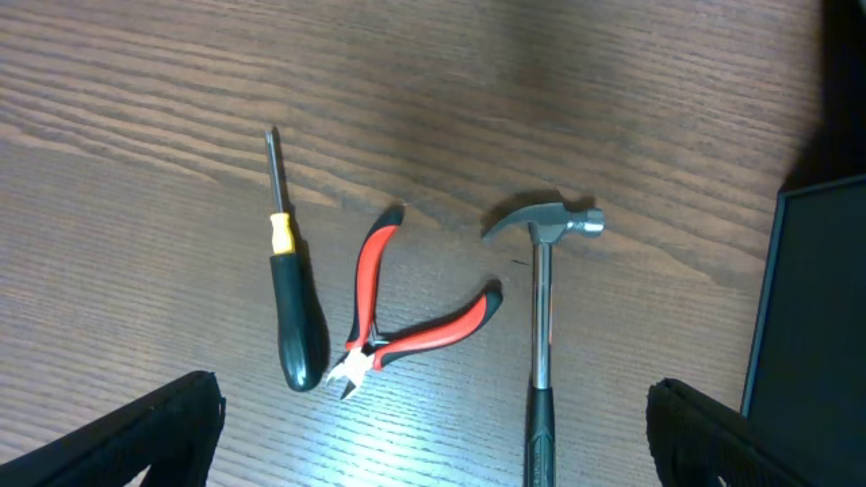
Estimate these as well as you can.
Prompt: After spinning the image half a turn, is the screwdriver at pixel (302, 363) on the left-hand side?
Response: No

Prompt: Is the x-value of the screwdriver at pixel (302, 363) larger than that of the hammer at pixel (551, 221) in the image?
Response: No

